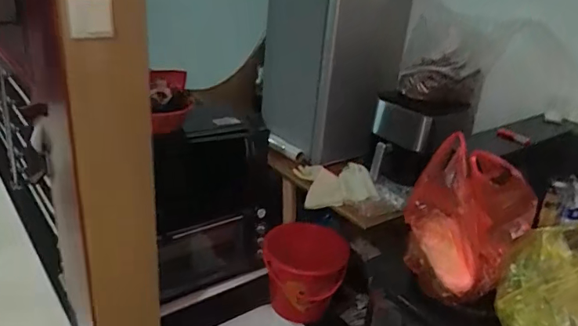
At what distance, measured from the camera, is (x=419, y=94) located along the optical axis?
154.8cm

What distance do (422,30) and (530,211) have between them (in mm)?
692

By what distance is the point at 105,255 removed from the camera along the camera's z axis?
2.023 meters

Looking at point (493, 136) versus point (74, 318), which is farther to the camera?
point (74, 318)

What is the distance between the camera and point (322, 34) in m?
1.713

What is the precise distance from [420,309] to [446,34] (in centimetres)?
78.4

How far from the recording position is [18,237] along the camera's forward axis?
235.0 cm

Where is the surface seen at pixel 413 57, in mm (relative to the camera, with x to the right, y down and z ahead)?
(401, -338, 1539)

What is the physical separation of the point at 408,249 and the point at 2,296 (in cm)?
179.6

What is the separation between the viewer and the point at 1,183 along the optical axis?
249.7 cm

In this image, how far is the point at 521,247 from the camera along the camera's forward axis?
964 millimetres

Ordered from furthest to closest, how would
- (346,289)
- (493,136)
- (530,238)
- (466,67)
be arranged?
(346,289), (466,67), (493,136), (530,238)

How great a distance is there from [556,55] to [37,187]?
2181 millimetres

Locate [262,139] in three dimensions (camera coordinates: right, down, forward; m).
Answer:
(-0.091, -0.083, 1.668)

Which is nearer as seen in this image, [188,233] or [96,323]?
[188,233]

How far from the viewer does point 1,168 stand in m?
2.512

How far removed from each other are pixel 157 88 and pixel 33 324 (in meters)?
1.210

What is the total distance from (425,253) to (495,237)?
191mm

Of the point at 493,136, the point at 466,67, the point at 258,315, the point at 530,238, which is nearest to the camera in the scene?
the point at 530,238

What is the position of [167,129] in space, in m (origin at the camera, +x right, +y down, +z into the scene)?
(-0.389, -0.106, 1.531)

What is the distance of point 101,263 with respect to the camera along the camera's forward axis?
2.038 meters

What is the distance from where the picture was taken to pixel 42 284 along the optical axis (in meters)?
2.089

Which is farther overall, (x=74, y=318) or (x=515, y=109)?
(x=74, y=318)
